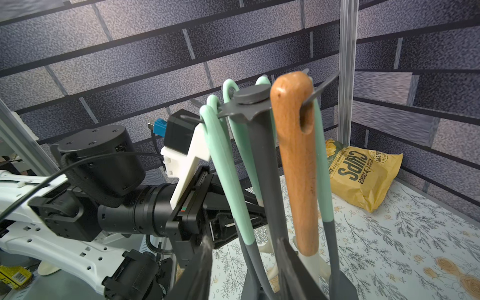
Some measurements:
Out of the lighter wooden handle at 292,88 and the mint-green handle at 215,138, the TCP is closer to the mint-green handle.
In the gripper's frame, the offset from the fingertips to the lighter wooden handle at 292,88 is 2.2 cm to the right, 7.8 cm up and 1.9 cm forward.
